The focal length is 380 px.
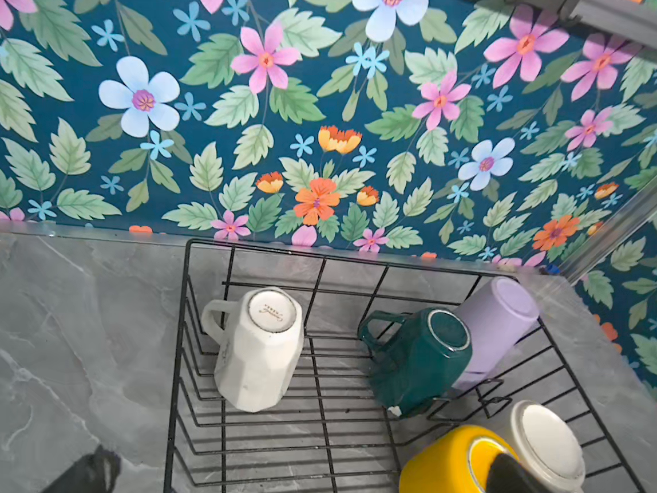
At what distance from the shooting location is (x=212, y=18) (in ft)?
1.309

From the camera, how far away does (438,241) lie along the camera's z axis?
726 millimetres

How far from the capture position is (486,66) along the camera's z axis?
51.3 cm

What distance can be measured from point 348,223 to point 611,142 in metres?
0.433

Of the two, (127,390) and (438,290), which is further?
(438,290)

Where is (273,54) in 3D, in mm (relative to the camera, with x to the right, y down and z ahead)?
(-66, -204, 439)

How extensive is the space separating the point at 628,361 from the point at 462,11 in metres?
0.688

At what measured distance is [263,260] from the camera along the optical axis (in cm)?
57.5

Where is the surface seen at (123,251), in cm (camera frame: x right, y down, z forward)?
(-28.1, 0.7, 49.8)

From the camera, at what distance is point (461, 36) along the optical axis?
1.570ft

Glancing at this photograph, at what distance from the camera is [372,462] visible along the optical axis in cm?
43.0

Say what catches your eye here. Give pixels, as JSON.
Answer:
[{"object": "black wire dish rack", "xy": [277, 481]}]

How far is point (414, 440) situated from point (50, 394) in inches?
15.78

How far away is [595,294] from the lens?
83.3 cm

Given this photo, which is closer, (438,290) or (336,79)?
(336,79)

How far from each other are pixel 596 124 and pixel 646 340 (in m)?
0.397

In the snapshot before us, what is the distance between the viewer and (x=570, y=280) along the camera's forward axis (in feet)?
2.826

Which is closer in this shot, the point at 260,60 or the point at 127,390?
the point at 127,390
